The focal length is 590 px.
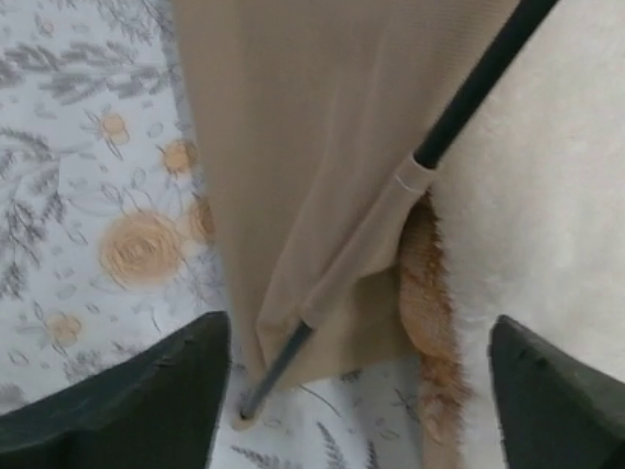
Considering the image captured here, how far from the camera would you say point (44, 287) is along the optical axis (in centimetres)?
29.4

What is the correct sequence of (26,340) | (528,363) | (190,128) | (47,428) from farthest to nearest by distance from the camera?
(190,128) > (26,340) > (528,363) > (47,428)

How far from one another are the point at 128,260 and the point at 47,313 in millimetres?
44

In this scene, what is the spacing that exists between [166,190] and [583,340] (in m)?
0.226

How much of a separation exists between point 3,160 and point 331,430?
213 millimetres

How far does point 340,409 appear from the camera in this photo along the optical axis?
29.9 centimetres

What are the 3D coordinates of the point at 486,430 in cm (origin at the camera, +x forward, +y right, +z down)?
(19.1, 5.8, 6.5)

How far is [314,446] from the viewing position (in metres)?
0.291

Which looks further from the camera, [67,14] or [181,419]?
[67,14]

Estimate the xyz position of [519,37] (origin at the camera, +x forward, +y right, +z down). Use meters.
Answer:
(0.114, 0.041, -0.039)

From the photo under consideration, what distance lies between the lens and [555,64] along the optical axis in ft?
0.508

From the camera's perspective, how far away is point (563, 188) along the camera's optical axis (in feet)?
0.518

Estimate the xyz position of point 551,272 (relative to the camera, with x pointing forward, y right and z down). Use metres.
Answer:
(0.163, 0.068, 0.011)

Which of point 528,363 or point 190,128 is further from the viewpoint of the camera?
point 190,128

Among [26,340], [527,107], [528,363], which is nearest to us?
[528,363]

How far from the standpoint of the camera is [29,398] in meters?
0.278

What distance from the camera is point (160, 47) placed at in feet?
1.132

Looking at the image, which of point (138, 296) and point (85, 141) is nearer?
point (138, 296)

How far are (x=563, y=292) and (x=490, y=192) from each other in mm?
36

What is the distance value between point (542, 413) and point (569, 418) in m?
0.012

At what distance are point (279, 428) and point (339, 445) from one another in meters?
0.031

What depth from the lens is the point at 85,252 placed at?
0.993 feet

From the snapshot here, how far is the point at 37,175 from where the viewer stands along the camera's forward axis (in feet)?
1.020
